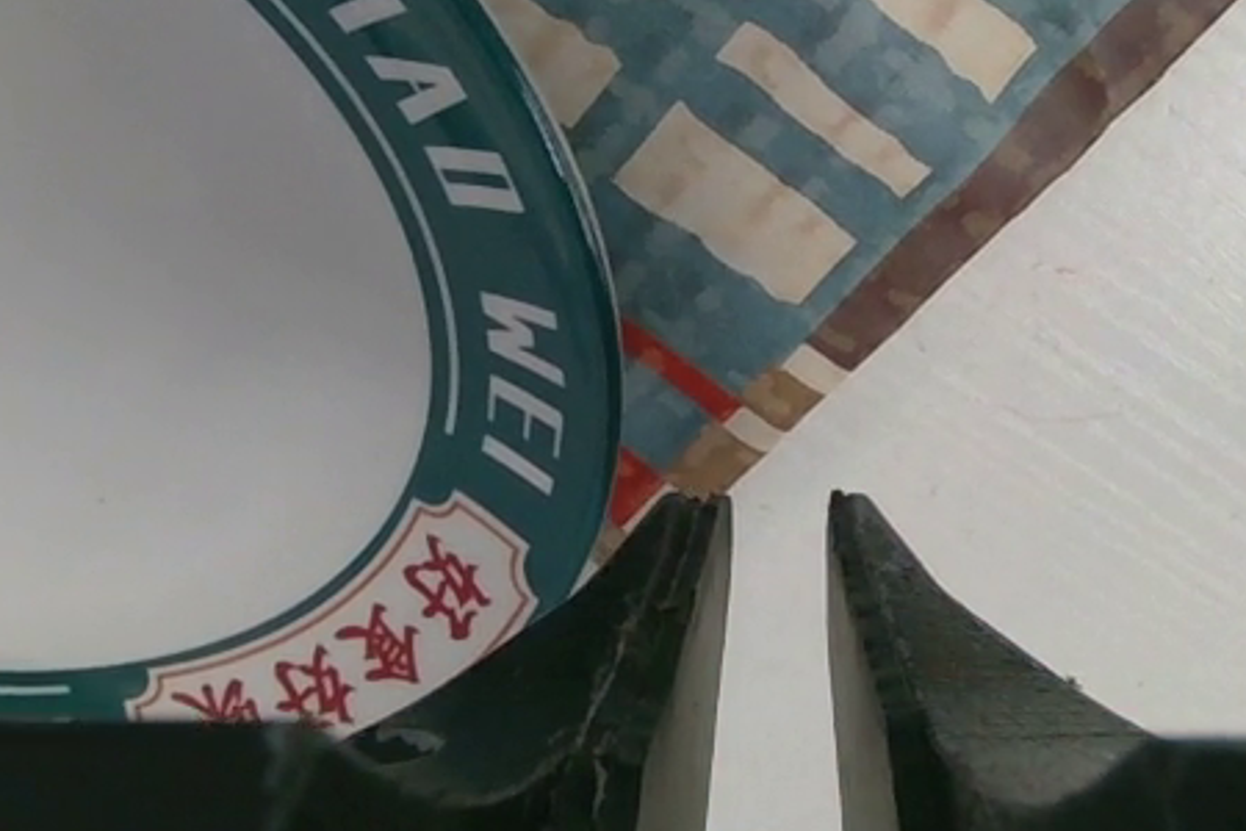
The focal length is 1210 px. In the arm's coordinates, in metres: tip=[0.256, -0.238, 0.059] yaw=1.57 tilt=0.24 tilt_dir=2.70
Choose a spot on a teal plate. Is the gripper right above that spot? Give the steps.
Teal plate: at (109, 336)
Spot straight below the gripper: (750, 348)
Gap right in the picture ≈ -0.087 m
Gap up in the picture ≈ 0.010 m
Picture right, in the arm's axes = (cos(yaw), sin(yaw)) = (cos(1.57), sin(1.57)) = (0.001, 1.000)
Picture up, in the arm's axes = (-sin(yaw), cos(yaw)) = (-1.000, 0.001)
Move = gap right × picture right + gap up × picture up = -0.087 × (0.001, 1.000) + 0.010 × (-1.000, 0.001) = (-0.010, -0.087) m
Goal = tip + move = (0.256, -0.238) + (-0.010, -0.087) = (0.246, -0.325) m
Length of the move = √((-0.010)² + (-0.087)²) = 0.088 m
Lined up (within 0.02 m)? 0.088 ≥ 0.02, so no
